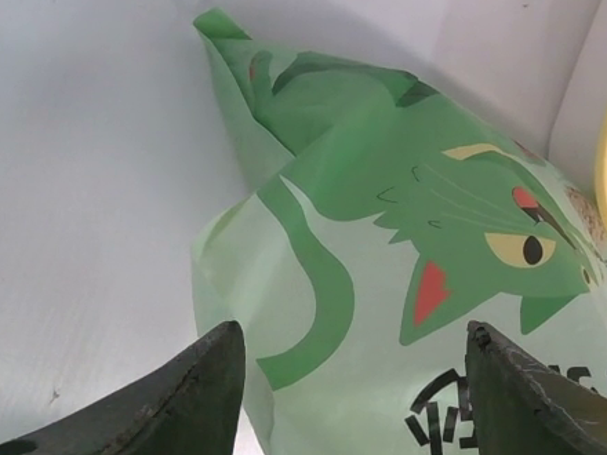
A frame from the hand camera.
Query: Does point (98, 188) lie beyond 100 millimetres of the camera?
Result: Yes.
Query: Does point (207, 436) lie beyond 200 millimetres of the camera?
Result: No.
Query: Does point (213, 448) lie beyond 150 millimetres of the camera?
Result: No.
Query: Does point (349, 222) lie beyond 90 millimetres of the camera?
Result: Yes.
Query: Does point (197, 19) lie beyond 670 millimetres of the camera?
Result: No.
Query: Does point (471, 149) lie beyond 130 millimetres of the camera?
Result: Yes.
